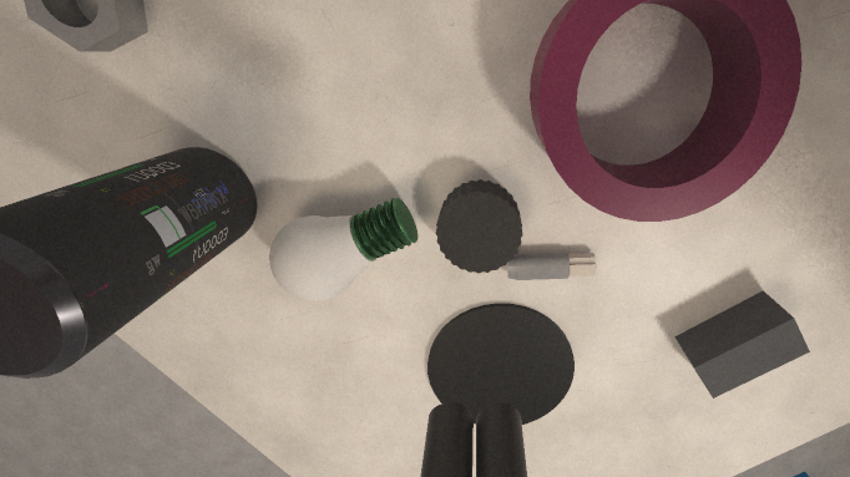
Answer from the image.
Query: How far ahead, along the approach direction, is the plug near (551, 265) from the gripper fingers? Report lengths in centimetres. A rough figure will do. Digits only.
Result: 14
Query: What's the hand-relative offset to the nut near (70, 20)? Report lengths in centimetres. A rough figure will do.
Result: left by 18 / up by 11 / forward by 14
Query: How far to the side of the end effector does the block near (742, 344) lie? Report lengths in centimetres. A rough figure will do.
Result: right by 15
